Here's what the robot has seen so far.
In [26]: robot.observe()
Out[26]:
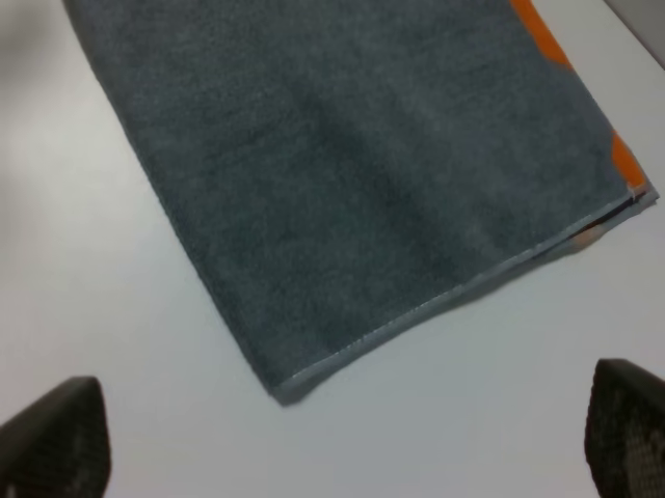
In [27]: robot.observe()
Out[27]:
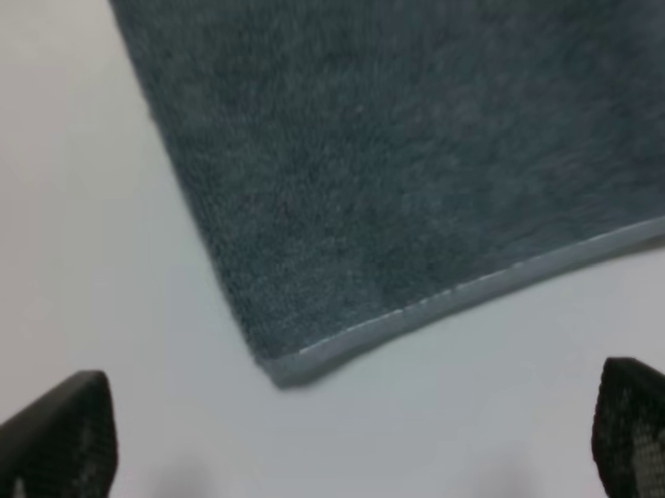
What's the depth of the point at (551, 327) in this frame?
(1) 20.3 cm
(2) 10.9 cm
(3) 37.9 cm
(1)
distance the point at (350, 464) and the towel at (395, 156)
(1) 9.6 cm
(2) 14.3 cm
(1)
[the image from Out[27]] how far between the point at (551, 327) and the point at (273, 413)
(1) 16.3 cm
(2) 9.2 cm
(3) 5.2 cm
(2)
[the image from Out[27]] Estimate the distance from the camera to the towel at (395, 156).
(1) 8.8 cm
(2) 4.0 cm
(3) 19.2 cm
(3)
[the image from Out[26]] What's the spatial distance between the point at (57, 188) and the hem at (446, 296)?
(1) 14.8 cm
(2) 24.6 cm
(2)
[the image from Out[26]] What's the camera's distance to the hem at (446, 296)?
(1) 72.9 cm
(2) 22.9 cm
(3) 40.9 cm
(3)
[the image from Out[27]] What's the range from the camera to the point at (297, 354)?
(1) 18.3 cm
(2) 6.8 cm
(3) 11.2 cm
(1)
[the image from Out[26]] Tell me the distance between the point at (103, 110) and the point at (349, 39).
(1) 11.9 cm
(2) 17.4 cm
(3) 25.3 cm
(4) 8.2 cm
(2)
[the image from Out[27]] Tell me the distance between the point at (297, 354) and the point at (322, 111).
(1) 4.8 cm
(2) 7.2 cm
(2)
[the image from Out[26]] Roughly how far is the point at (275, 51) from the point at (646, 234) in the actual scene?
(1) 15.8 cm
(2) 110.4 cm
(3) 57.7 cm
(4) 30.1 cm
(4)
